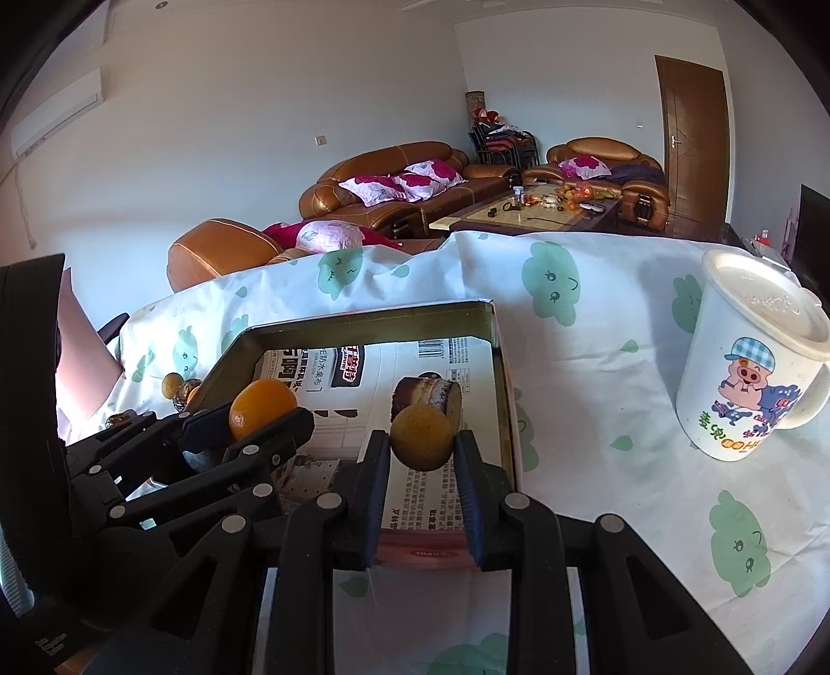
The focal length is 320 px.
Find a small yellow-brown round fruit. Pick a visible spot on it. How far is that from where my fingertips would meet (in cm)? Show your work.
Where the fingertips would meet: at (421, 445), depth ≈ 12.9 cm
Small yellow-brown round fruit: at (422, 434), depth ≈ 11.4 cm
Forward = object depth - fingertip depth = 11.4 - 12.9 = -1.5 cm
Right of the fingertips ≈ 0.0 cm
Down from the fingertips ≈ -0.8 cm
Straight-line distance = sqrt(forward^2 + right^2 + down^2) = sqrt((-1.5)^2 + 0.0^2 + (-0.8)^2) = 1.7 cm
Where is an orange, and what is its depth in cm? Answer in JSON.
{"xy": [263, 402], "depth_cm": 14.7}
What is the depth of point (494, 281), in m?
0.227
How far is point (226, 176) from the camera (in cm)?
179.0
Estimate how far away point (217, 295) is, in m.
0.290
